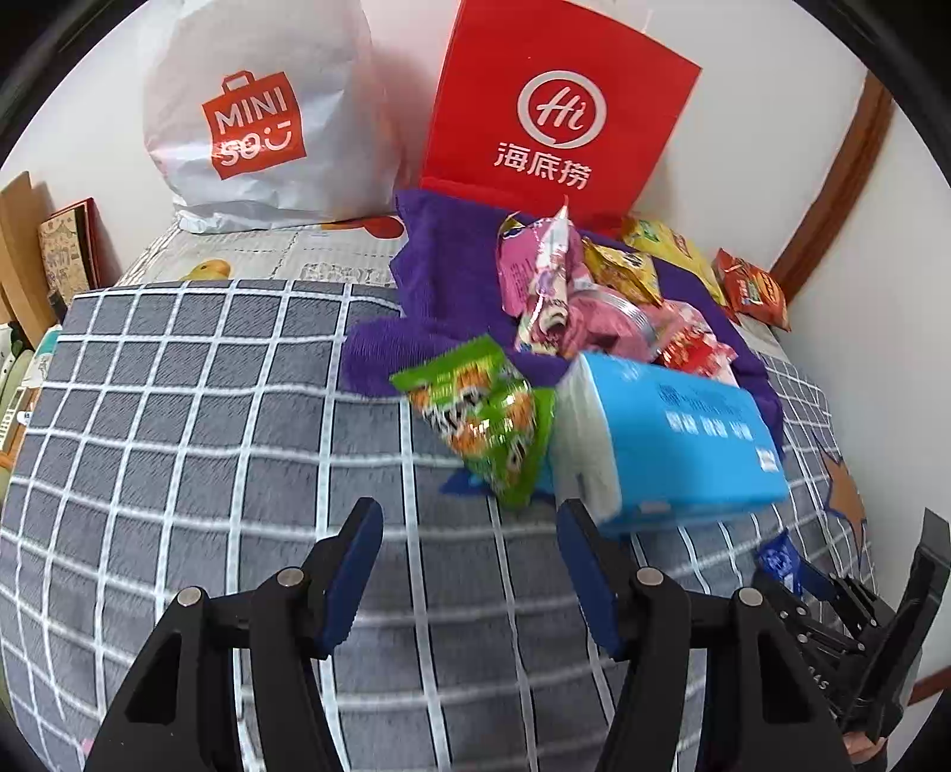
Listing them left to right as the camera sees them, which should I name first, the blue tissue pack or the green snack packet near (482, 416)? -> the green snack packet
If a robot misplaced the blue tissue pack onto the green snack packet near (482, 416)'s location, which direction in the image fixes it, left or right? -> right
